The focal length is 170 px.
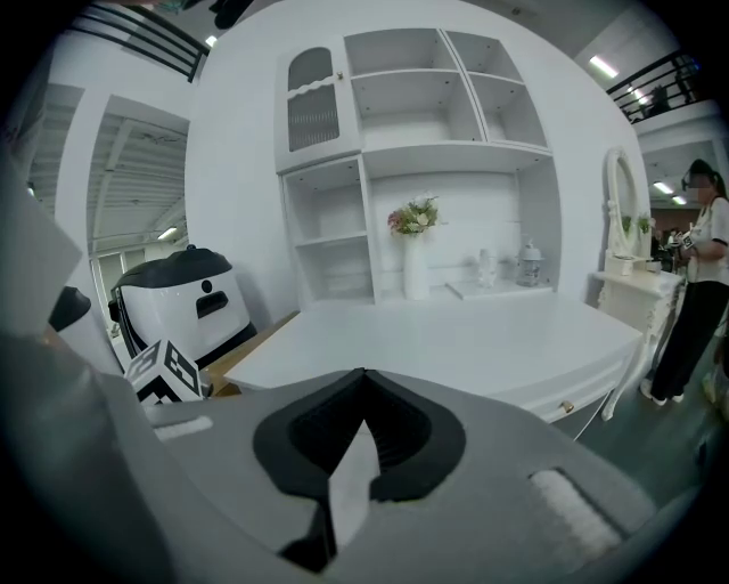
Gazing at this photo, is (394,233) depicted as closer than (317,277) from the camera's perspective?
Yes

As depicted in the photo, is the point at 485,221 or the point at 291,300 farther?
the point at 291,300

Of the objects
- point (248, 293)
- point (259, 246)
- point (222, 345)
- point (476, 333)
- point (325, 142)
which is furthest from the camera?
point (248, 293)

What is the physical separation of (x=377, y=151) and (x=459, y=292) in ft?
1.752

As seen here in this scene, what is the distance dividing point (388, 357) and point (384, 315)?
7.68 inches

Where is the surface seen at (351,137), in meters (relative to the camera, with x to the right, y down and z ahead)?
(-0.038, -0.444, 0.414)

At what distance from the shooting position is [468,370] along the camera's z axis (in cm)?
24.5

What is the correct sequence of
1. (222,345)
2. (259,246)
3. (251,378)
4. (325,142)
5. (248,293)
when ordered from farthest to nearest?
(248,293)
(259,246)
(222,345)
(325,142)
(251,378)

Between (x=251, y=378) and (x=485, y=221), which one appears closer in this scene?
(x=251, y=378)

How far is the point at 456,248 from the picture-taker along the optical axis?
683 millimetres

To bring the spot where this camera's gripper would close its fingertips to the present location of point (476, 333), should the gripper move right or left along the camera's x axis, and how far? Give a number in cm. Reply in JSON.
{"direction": "right", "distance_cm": 25.7}

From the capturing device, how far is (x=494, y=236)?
0.636 m

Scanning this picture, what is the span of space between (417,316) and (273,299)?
31.71 inches

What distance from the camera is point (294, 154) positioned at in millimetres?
451

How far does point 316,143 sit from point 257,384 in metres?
0.653

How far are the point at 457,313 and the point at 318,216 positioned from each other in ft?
2.245

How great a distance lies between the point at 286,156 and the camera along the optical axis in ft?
1.495

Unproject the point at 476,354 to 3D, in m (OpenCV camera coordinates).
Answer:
(0.209, 0.124, 0.277)

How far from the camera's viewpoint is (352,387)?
88mm

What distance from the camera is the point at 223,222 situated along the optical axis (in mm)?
857

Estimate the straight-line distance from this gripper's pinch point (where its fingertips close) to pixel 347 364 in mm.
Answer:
225

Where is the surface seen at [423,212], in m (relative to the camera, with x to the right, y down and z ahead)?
(0.181, -0.230, 0.491)

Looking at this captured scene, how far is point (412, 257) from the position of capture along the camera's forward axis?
1.844ft

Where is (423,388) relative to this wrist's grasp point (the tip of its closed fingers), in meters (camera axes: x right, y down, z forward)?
(0.037, -0.001, -0.027)

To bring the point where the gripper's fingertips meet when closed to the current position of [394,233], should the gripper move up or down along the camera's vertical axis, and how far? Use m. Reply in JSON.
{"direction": "up", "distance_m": 0.232}

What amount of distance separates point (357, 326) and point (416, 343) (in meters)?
0.169

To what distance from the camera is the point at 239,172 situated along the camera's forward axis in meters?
0.752
